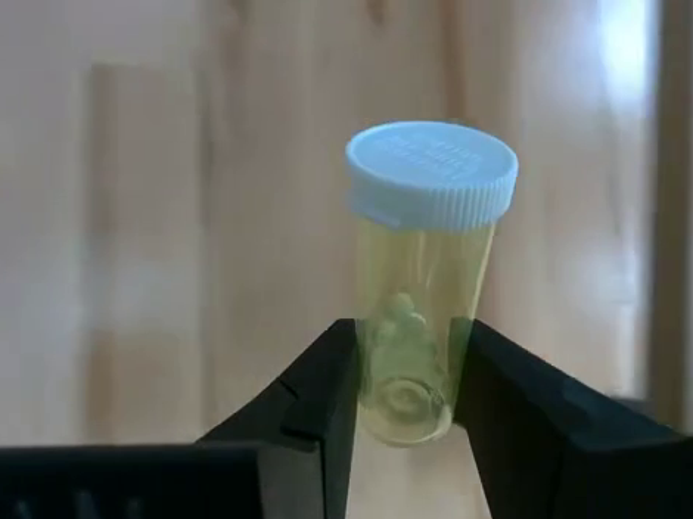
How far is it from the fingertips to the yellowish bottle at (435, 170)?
about 5.1 cm

